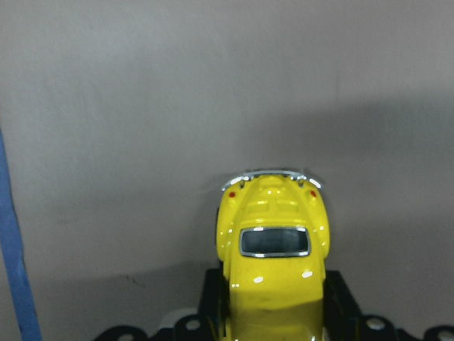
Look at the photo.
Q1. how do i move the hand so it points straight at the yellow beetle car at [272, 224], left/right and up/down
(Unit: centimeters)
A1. 0.2 centimeters to the left, 3.7 centimeters up.

